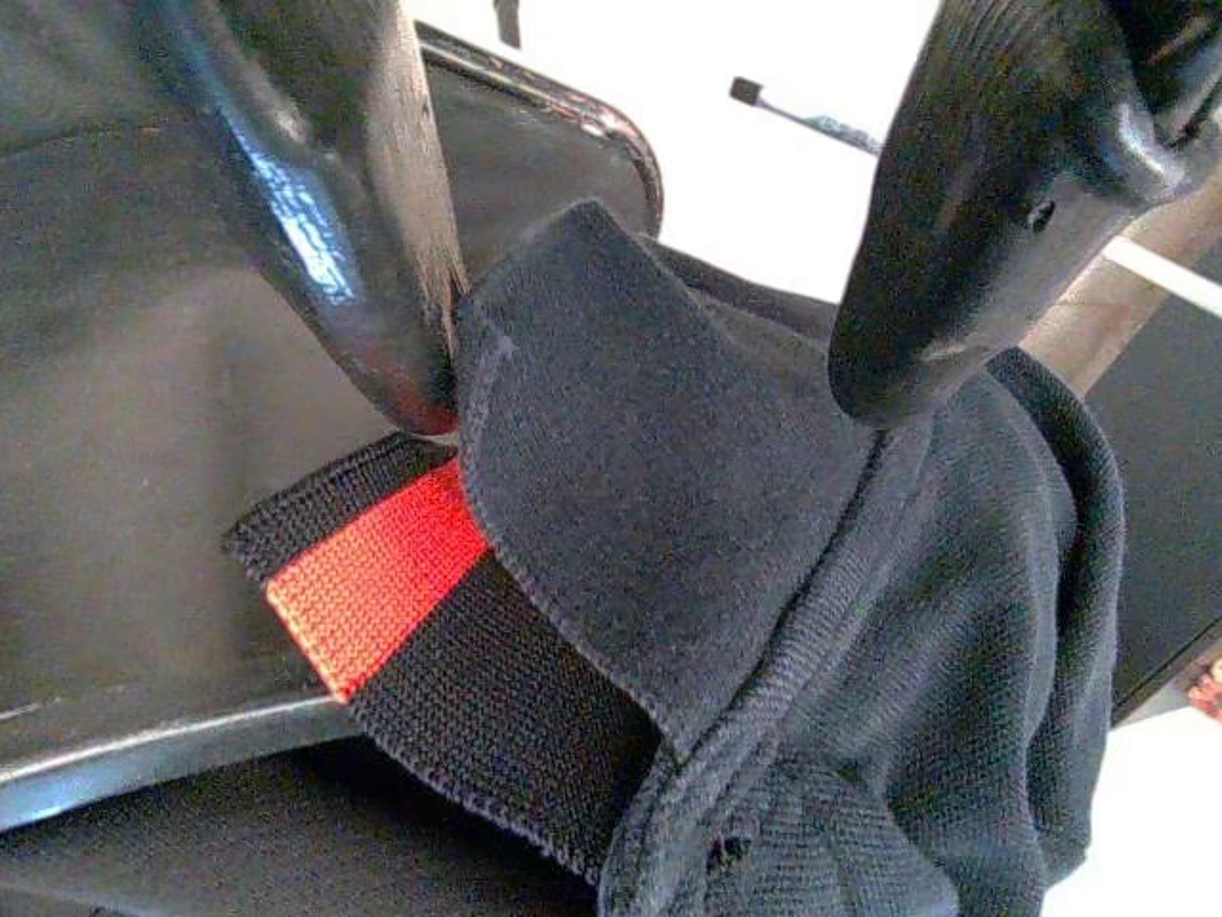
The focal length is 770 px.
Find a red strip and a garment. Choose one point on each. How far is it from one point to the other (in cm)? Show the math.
Red strip: at (354, 597), depth ≈ 8.5 cm
Garment: at (760, 654), depth ≈ 8.8 cm
Gap in the image plane ≈ 4.6 cm
Depth gap = 8.8 - 8.5 = 0.3 cm
Straight-line distance = √(gap in the image plane² + depth gap²) = √(4.6² + 0.3²) = 4.6 cm
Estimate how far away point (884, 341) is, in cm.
8.8
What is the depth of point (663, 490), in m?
0.093
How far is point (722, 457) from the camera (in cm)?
9.8
